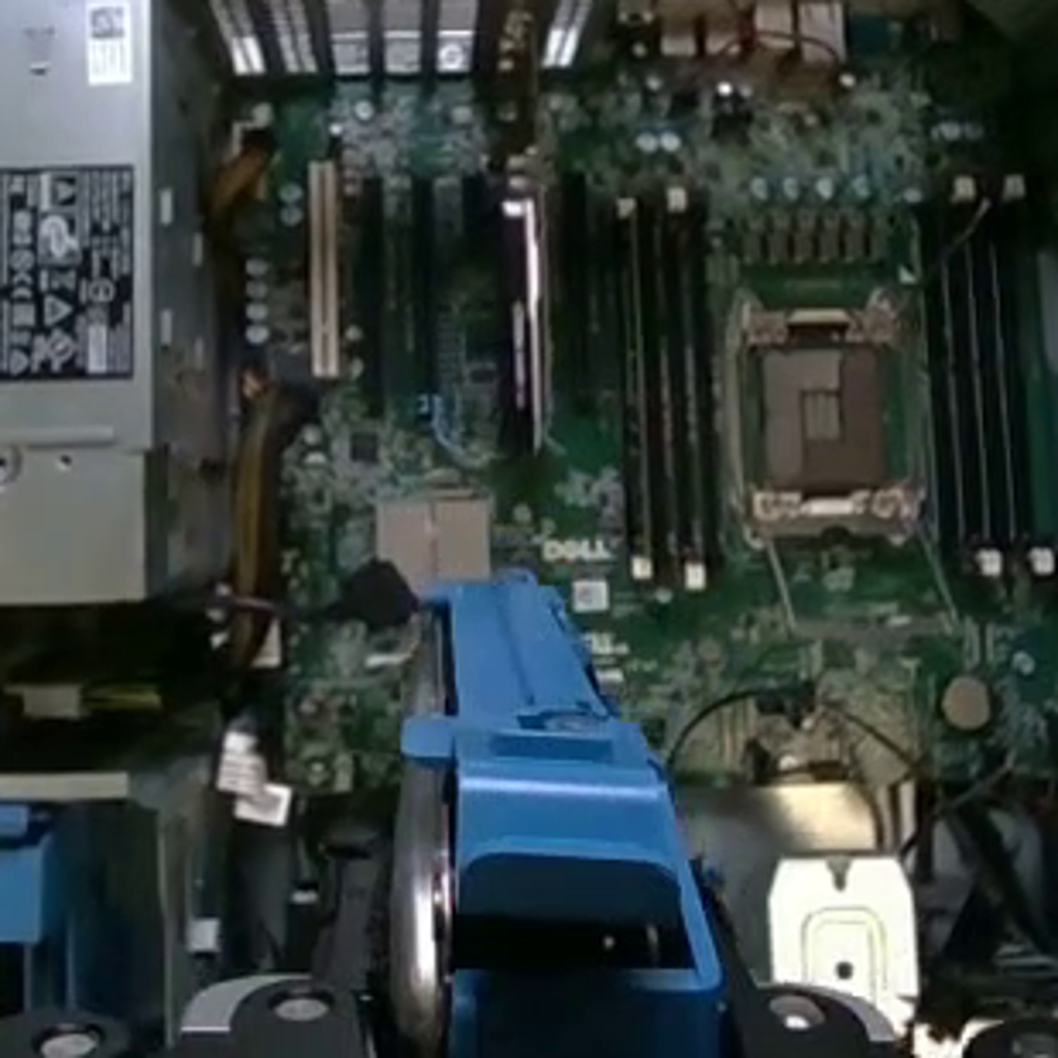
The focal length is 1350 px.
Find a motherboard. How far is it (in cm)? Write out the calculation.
Location: (655, 333)
Edges: (620, 60), (676, 739)
Size in the image = √((676 - 620)² + (739 - 60)²) = 681 px
Physical size ≈ 27.6 cm
Distance = focal length · physical size / size in the image = 1350 · 27.6 / 681 = 54.7 cm
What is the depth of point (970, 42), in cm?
55.7
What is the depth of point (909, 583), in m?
0.54
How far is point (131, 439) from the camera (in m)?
0.40
